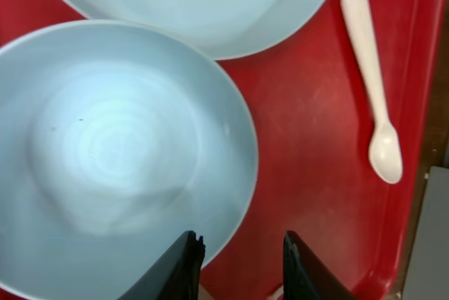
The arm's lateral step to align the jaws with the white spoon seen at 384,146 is 11.5 cm to the right.
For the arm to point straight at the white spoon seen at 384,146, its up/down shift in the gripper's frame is 3.6 cm down.
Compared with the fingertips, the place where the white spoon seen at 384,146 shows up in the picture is higher.
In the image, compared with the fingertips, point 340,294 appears lower.
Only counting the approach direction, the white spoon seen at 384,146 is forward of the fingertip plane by 14.2 cm.
